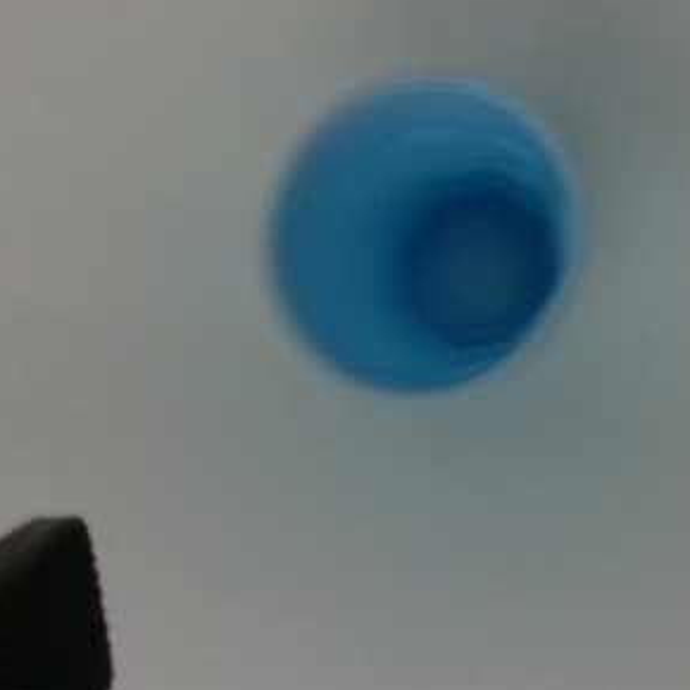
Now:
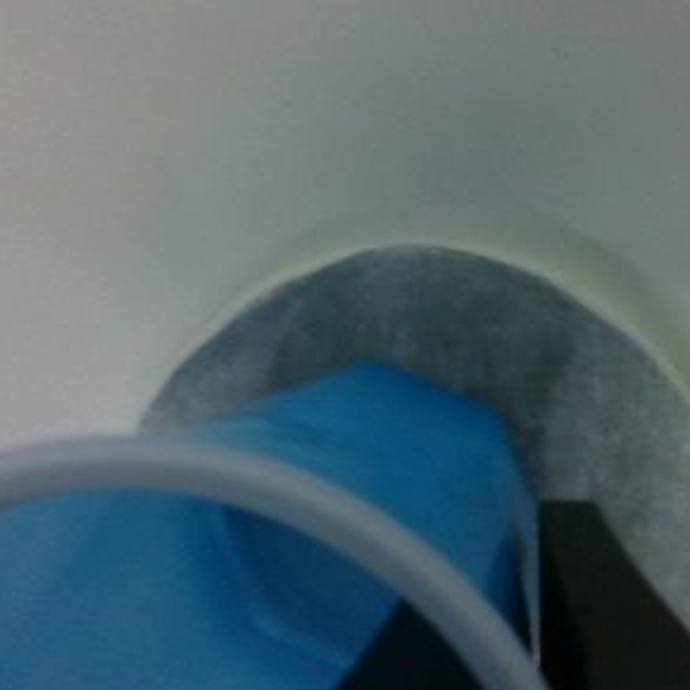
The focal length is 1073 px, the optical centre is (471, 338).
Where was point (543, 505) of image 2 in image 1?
on the gripper
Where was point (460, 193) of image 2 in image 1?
out of view
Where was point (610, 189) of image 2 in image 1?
out of view
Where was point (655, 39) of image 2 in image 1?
out of view
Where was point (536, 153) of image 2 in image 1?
out of view
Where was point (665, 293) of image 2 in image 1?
out of view
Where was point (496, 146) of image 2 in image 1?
out of view
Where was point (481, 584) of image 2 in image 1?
on the gripper
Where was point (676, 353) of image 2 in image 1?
out of view
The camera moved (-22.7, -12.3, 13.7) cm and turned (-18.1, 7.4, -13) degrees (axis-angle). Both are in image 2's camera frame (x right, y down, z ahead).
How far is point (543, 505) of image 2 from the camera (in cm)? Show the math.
Match in image 1: it moves with the camera, so can't triangulate
Depth ≈ 11.5 cm
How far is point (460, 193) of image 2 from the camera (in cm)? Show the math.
Match in image 1: out of view, so can't triangulate
Depth ≈ 14.3 cm
